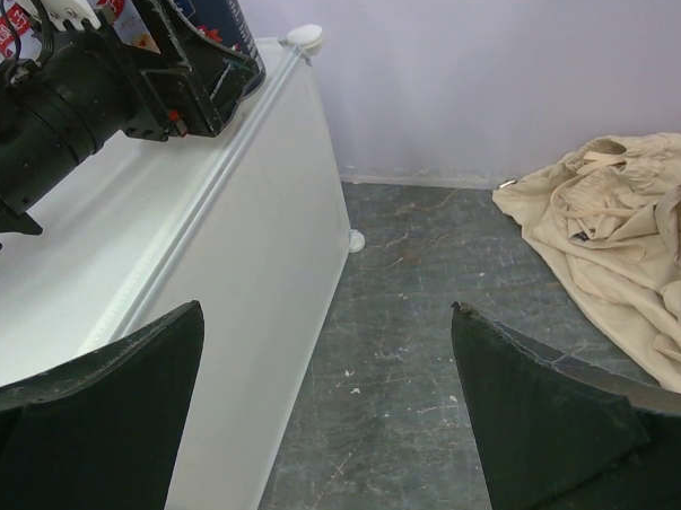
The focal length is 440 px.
[INFO] fingertips → the dark can: 29 centimeters
